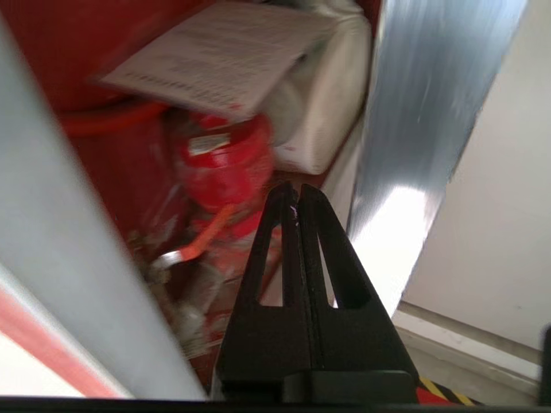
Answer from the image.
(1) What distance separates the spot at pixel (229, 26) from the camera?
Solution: Approximately 0.353 meters.
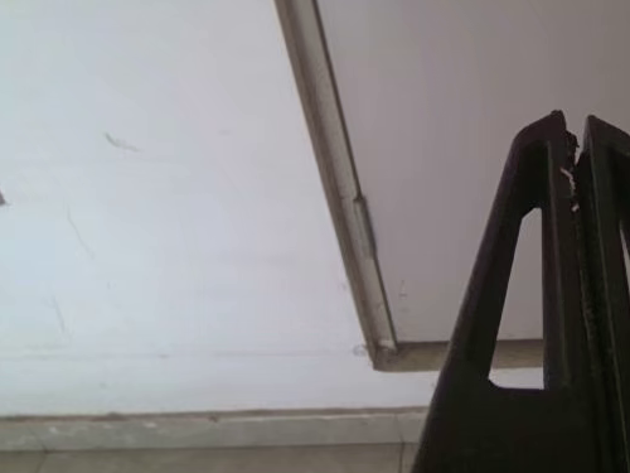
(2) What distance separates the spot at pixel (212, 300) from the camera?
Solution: Approximately 1.225 meters.
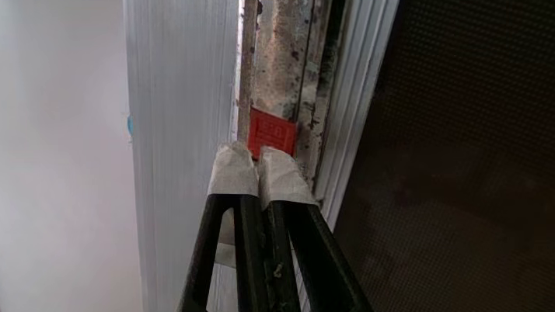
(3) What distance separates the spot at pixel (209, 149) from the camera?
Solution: Approximately 0.191 meters.
